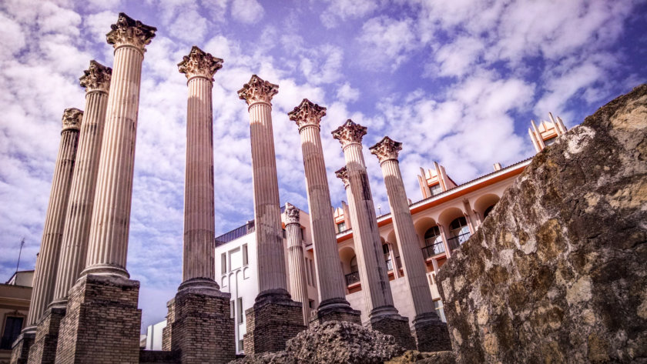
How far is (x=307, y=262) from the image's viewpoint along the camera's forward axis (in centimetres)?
3803

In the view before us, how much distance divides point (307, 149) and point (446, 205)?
1531 cm

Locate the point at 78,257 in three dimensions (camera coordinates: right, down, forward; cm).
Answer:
(-734, 226, 1459)

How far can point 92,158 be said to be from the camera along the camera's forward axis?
16641mm

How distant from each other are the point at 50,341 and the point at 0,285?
19815 mm

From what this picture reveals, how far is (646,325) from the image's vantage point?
225 cm

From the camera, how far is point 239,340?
3297cm

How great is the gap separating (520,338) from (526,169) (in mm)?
1107

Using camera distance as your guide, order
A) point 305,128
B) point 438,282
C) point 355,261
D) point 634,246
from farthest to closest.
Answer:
point 355,261, point 305,128, point 438,282, point 634,246

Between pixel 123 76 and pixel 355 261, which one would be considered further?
pixel 355 261

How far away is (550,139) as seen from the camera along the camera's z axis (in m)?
38.4

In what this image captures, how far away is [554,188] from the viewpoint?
289 cm

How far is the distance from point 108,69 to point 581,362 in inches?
780

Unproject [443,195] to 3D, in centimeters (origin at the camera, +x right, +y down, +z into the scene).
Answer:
(831, 96, 3375)

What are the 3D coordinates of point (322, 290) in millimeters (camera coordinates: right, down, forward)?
(-46, 4366, 19547)

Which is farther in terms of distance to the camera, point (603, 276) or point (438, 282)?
point (438, 282)

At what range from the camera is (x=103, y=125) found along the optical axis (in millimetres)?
17922

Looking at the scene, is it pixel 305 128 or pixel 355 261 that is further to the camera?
pixel 355 261

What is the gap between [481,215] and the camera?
33.5 m

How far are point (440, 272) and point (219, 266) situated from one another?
116ft

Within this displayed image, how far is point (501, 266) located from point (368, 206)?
20498 millimetres

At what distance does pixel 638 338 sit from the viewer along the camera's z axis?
2.27 m

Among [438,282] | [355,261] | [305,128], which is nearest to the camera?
[438,282]
